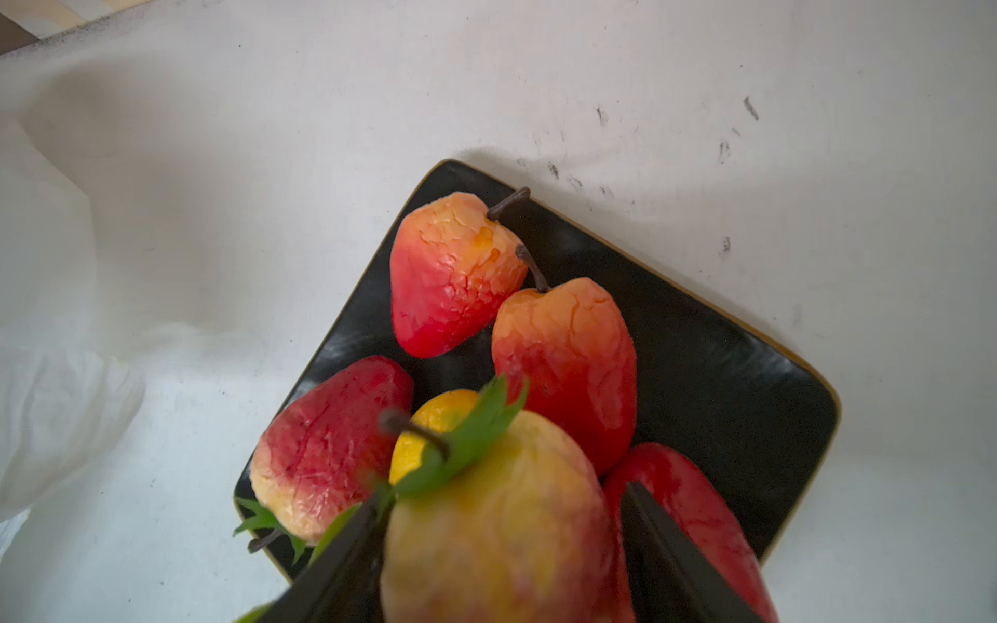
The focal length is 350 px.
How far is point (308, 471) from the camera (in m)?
0.134
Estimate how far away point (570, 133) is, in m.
0.191
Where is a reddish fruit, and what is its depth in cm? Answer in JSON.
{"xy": [323, 446], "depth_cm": 13.9}
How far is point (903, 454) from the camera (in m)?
0.131
